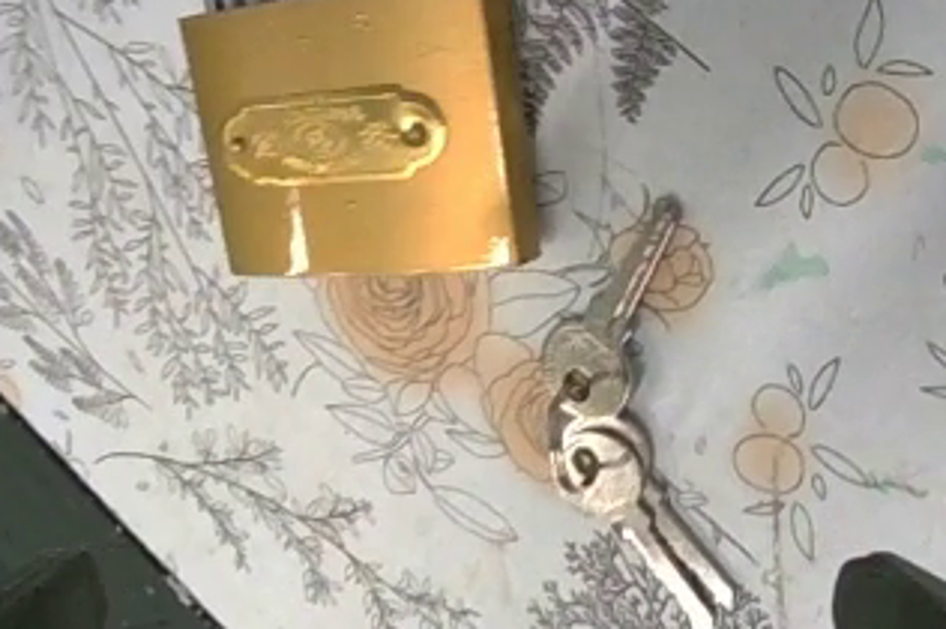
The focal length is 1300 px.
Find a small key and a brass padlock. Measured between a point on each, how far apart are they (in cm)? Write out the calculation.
Small key: at (600, 462), depth: about 23.9 cm
Brass padlock: at (354, 82), depth: about 22.5 cm
Offset in the image plane: about 8.0 cm
Depth offset = 23.9 - 22.5 = 1.4 cm
Distance = sqrt(offset in the image plane^2 + depth offset^2) = sqrt(8.0^2 + 1.4^2) = 8.1 cm
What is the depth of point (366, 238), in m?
0.23
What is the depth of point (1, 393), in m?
0.34
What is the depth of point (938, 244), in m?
0.20
